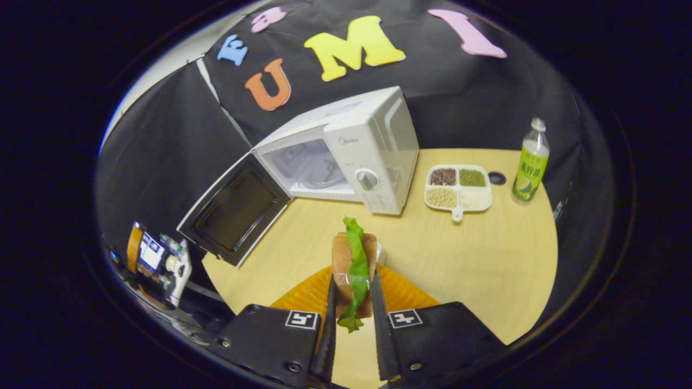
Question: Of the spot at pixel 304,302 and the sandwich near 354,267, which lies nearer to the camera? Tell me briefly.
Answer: Closer: the spot at pixel 304,302

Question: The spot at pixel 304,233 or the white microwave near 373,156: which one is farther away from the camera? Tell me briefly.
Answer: The spot at pixel 304,233, I'd say.

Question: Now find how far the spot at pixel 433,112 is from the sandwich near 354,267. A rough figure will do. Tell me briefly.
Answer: Just about 60 centimetres.

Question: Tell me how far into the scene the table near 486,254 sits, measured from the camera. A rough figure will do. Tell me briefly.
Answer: It's roughly 22 centimetres from the lens.

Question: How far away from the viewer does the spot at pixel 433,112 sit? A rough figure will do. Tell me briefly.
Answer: It's roughly 47 centimetres from the lens.

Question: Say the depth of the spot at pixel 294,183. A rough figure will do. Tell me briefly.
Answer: Maybe 60 centimetres.

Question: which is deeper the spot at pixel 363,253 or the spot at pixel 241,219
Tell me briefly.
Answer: The spot at pixel 241,219, it's more distant.

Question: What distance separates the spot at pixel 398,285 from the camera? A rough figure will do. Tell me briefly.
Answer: Around 10 centimetres.

